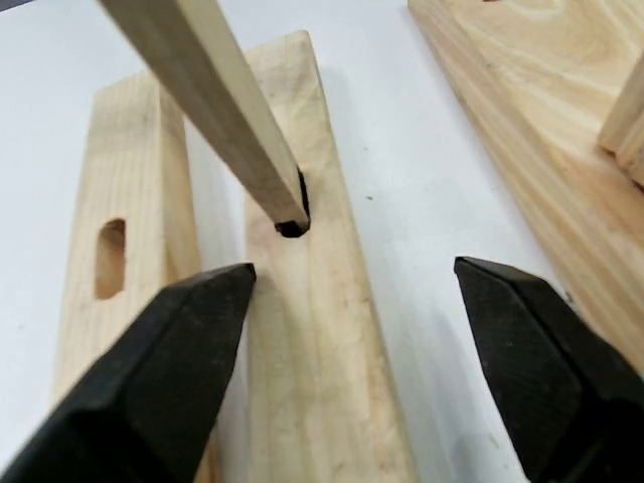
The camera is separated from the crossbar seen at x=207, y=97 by fifty-seven millimetres.
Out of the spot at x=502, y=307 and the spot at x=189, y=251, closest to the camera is the spot at x=502, y=307.
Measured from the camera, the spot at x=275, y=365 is eighty-nine millimetres away.
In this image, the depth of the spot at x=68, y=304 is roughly one hundred six millimetres.
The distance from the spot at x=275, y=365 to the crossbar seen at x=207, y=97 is seventy millimetres.
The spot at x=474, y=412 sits ninety-three millimetres from the camera.
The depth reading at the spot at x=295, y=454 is seventy-eight millimetres.
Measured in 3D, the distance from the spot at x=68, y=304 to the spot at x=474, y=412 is one hundred forty millimetres.
